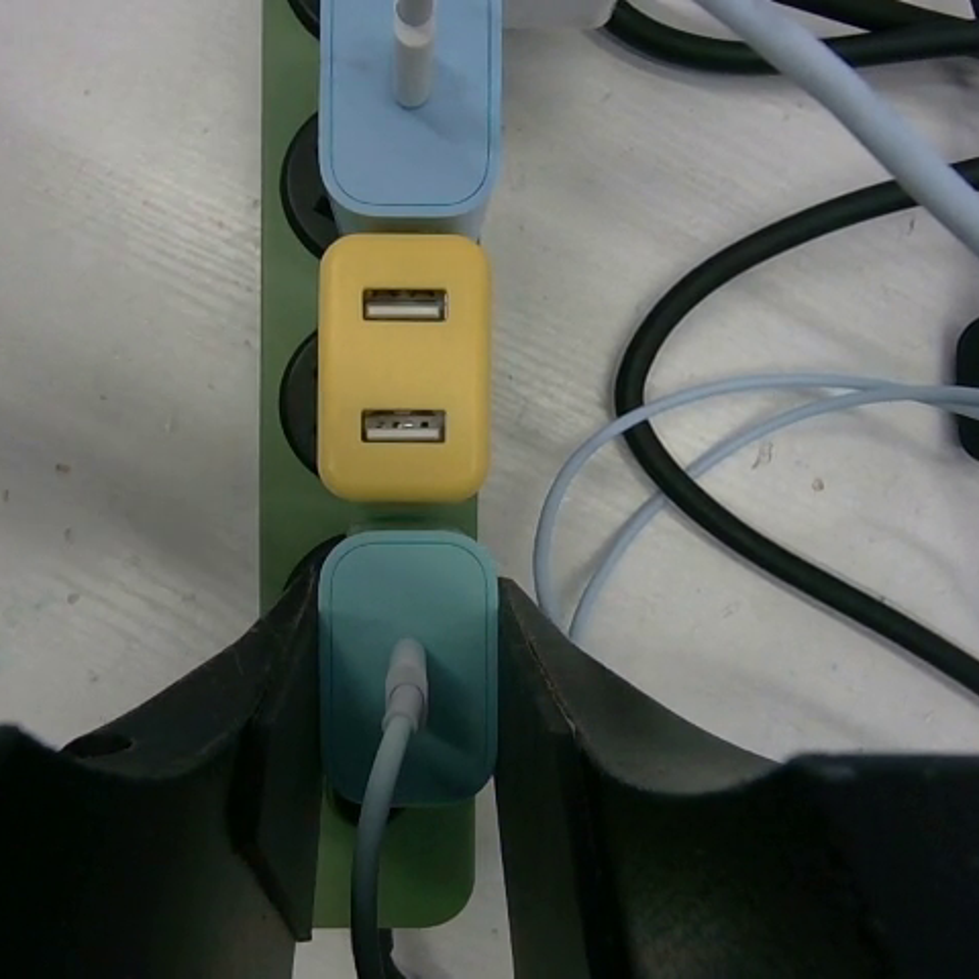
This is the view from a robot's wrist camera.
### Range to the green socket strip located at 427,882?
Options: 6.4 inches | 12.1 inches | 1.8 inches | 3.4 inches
6.4 inches

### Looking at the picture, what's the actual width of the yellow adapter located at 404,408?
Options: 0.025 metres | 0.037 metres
0.025 metres

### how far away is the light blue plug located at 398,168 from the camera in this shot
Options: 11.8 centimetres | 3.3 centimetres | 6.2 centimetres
11.8 centimetres

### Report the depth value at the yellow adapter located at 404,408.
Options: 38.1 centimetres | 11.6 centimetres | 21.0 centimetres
11.6 centimetres

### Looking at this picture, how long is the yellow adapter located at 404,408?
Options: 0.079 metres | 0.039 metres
0.039 metres

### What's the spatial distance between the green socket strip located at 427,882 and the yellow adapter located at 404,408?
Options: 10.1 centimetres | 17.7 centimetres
10.1 centimetres

